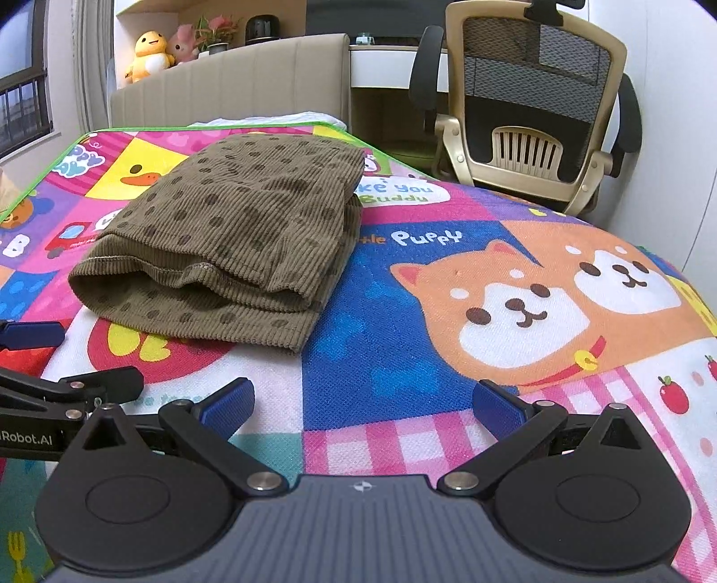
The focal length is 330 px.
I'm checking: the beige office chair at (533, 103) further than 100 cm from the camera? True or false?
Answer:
False
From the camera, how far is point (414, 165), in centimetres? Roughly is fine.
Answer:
129 cm
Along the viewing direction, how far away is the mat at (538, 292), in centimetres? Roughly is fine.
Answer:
21 cm
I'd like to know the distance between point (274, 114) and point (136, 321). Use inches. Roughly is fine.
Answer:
48 in
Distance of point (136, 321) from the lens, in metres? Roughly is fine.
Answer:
0.18 m
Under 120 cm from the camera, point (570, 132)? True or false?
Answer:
True
